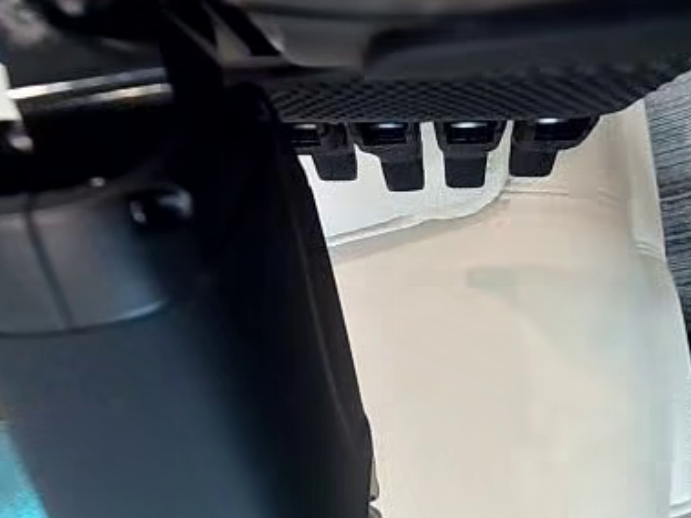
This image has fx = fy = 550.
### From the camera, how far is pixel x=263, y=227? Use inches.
2.2 inches

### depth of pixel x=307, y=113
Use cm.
7.8 centimetres

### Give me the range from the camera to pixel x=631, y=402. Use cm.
27.5 centimetres

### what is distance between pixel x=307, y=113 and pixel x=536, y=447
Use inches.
10.0 inches

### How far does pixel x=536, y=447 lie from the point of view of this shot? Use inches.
10.9 inches

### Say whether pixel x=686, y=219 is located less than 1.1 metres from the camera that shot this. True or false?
true

